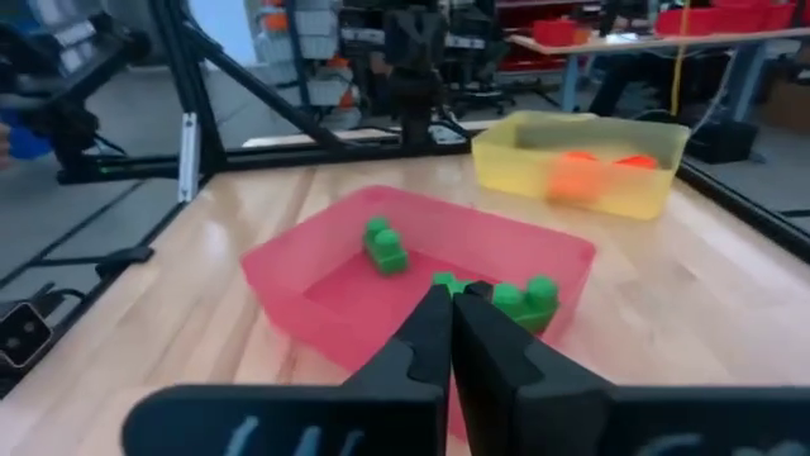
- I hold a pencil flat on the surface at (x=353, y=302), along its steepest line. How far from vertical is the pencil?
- 90°
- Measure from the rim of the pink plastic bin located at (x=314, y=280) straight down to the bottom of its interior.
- 0.06 metres
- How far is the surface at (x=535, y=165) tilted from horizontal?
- 87°
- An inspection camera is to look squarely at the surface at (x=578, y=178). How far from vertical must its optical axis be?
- 86°
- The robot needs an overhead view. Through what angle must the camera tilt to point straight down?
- 59°
